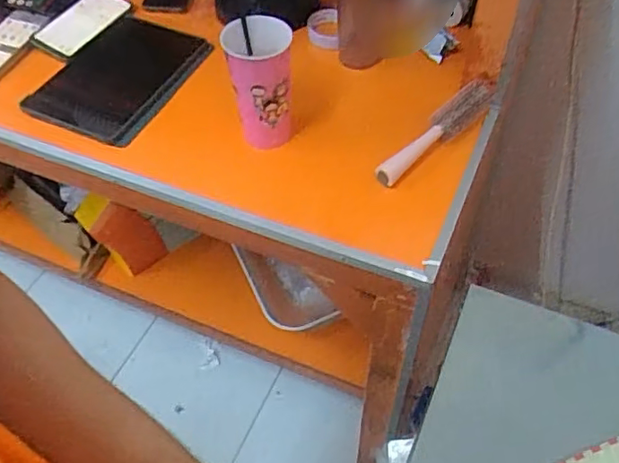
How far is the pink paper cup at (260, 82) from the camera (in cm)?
75.3
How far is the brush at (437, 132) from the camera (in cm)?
79.9
